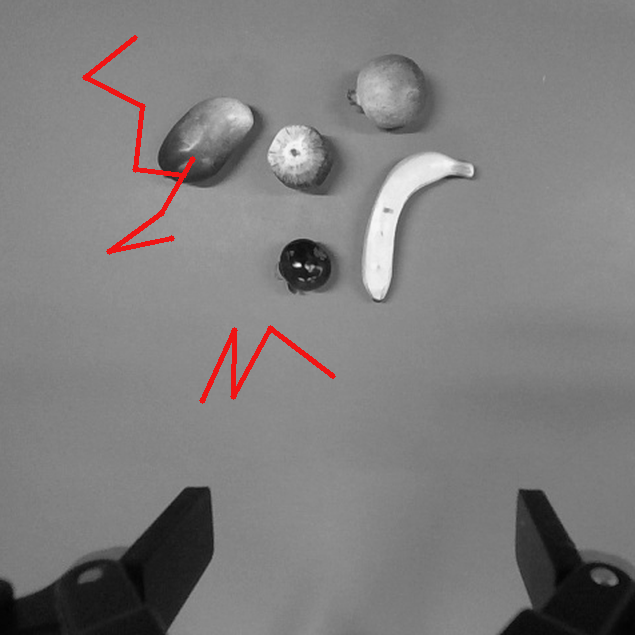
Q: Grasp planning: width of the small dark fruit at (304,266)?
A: about 0.057 meters
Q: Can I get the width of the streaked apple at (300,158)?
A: about 0.069 meters
